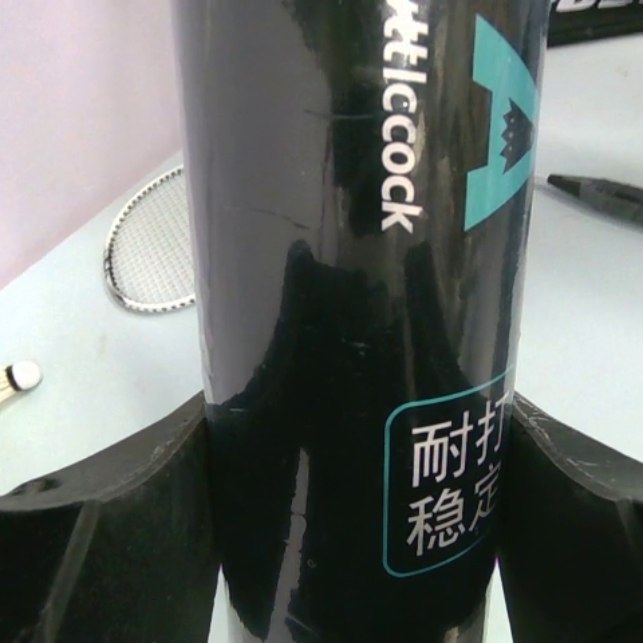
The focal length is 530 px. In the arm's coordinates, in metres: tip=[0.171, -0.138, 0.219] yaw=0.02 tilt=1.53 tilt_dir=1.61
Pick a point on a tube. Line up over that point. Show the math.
Tube: pixel (361, 130)
Spot straight below the gripper: (363, 387)
Offset right in the picture: about 0.027 m
Offset up in the picture: about -0.012 m, after correcting for the viewing angle (in raw pixels, the point is above the landing spot)
Picture right, in the arm's axes = (cos(yaw), sin(yaw)) = (cos(0.02), sin(0.02)) = (1.000, 0.020)
Picture up, in the arm's axes = (-sin(yaw), cos(yaw)) = (-0.020, 1.000)
Move = offset right * picture right + offset up * picture up = 0.027 * (1.000, 0.020) + (-0.012) * (-0.020, 1.000) = (0.027, -0.011) m
New position = tip + move = (0.171, -0.138) + (0.027, -0.011) = (0.198, -0.149) m
Length of the move = sqrt(0.027^2 + (-0.011)^2) = 0.029 m
Lined up to begin with (within 0.02 m)? 0.029 >= 0.02, so no
